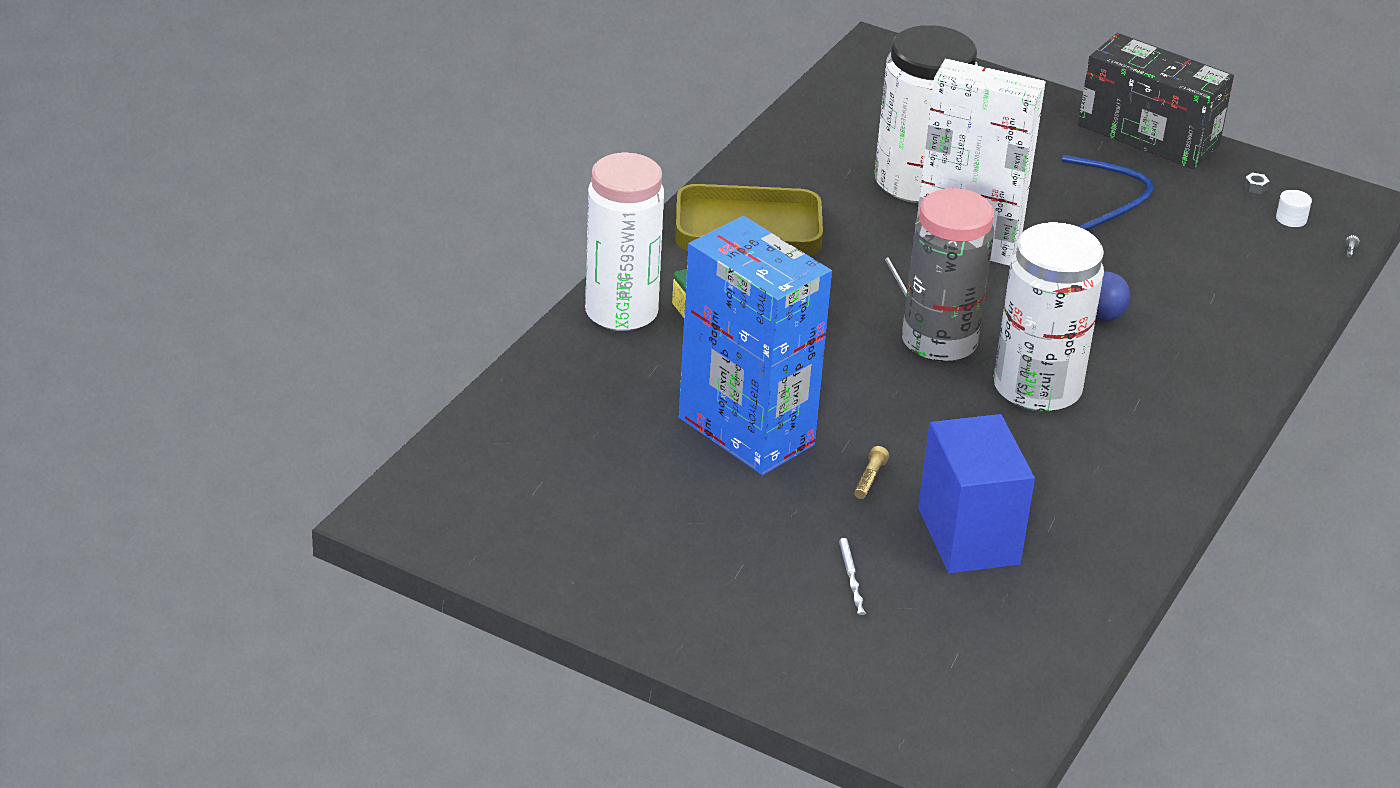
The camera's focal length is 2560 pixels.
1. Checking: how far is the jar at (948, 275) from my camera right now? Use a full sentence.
Measured from the camera, the jar at (948, 275) is 2.10 m away.
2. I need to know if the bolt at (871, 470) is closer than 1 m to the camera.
nope
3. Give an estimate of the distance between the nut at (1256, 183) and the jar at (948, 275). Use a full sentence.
The estimated distance from the jar at (948, 275) to the nut at (1256, 183) is 0.44 m.
